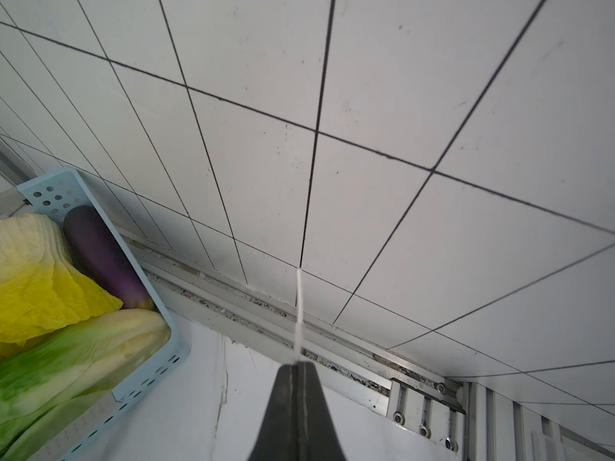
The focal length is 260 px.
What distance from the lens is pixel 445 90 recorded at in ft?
0.360

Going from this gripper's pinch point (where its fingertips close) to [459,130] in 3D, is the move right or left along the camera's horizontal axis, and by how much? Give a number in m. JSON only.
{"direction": "right", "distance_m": 0.072}

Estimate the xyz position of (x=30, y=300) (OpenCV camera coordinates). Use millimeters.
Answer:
(-263, 62, 231)

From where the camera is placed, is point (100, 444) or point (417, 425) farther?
point (417, 425)

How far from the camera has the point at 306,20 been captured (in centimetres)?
11.3

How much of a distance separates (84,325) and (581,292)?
388 millimetres

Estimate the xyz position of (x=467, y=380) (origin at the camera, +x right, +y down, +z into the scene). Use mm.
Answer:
(191, 168, 317)

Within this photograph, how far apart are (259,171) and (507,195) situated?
15.3cm

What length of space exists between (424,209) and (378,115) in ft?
0.199

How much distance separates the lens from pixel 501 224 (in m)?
0.143

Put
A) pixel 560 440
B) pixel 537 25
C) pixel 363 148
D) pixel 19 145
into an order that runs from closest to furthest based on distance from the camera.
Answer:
pixel 537 25 < pixel 363 148 < pixel 560 440 < pixel 19 145

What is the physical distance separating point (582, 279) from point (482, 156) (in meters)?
0.095

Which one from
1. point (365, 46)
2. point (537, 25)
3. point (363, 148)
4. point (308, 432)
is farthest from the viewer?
point (363, 148)

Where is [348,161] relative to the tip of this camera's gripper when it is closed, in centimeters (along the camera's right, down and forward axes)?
(2.8, -8.9, 6.1)

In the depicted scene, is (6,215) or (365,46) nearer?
(365,46)

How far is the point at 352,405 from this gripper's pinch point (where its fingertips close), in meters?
0.240

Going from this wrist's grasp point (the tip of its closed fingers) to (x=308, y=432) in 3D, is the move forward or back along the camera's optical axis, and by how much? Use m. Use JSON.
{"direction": "back", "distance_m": 0.033}

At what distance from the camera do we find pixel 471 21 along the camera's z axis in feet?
0.301

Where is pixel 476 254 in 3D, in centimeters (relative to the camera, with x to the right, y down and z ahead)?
(10.4, 1.4, 16.4)

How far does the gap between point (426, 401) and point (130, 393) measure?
325 millimetres

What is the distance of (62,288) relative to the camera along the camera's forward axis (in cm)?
25.1

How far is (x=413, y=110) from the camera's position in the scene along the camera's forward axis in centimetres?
12.0

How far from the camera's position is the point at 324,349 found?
339 mm

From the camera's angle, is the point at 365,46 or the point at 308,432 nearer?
the point at 308,432

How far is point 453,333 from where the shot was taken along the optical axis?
9.62 inches

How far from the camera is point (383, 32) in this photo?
0.343 feet

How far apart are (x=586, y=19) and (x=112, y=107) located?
0.953 ft
